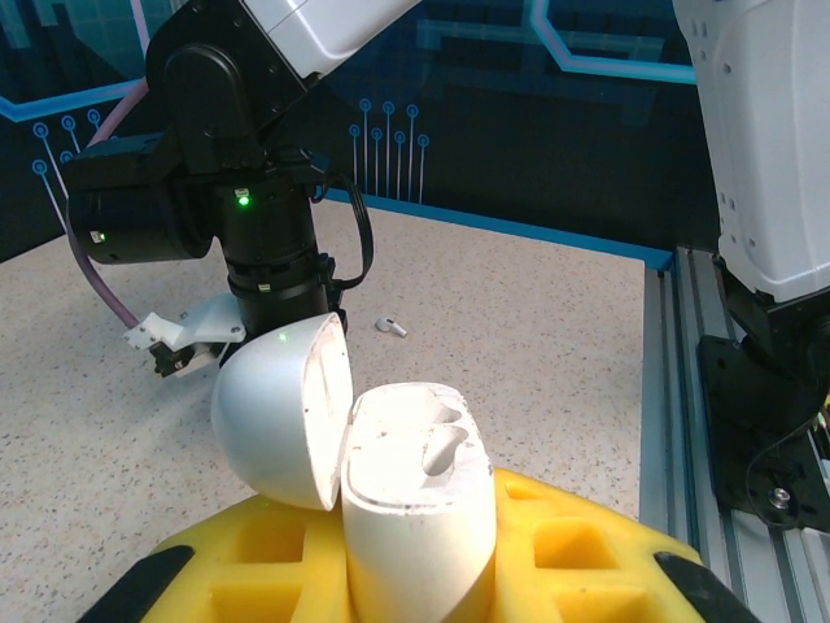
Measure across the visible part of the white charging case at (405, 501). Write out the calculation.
Actual size: about 4.5 cm
Endpoints: (264, 335), (488, 598)
Size in the image = sqrt((488 - 264)^2 + (598 - 335)^2) = 345 px
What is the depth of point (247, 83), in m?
0.23
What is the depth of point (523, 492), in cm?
7.7
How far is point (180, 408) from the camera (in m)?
0.41
